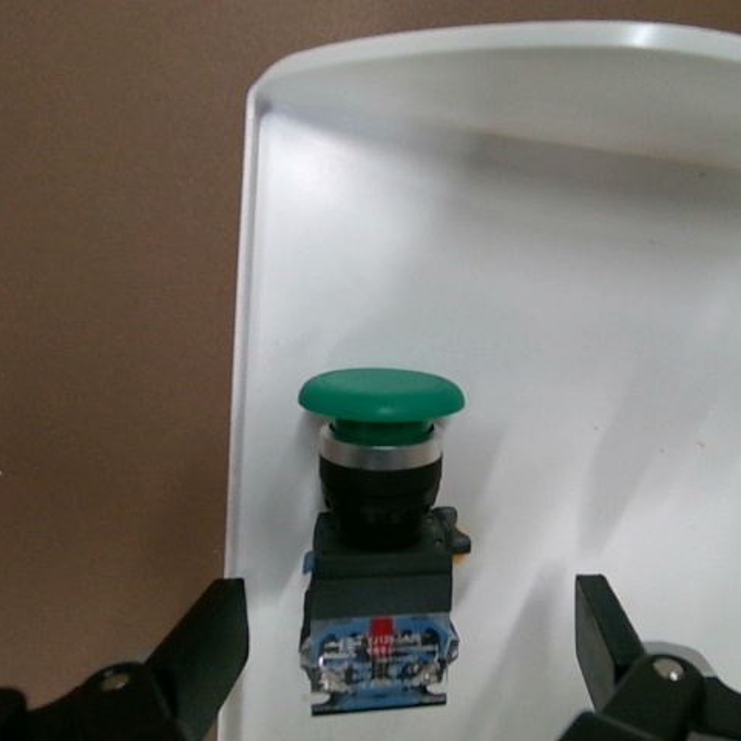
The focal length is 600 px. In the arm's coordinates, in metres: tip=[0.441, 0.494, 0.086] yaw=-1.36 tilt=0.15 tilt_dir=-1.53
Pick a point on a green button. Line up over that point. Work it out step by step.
Green button: at (375, 405)
Going straight down, the gripper lands at: (410, 590)
Error right in the image ~ -0.008 m
Error up in the image ~ 0.058 m
Image right, in the arm's axes = (cos(yaw), sin(yaw)) = (cos(-1.36), sin(-1.36)) = (0.209, -0.978)
Image up, in the arm's axes = (-sin(yaw), cos(yaw)) = (0.978, 0.209)
Move = error right * image right + error up * image up = -0.008 * (0.209, -0.978) + 0.058 * (0.978, 0.209) = (0.055, 0.020) m
New position = tip + move = (0.441, 0.494) + (0.055, 0.020) = (0.496, 0.514) m
Length of the move = sqrt(0.055**2 + 0.020**2) = 0.059 m
Lined up already (within 0.02 m)? 0.059 >= 0.02, so no
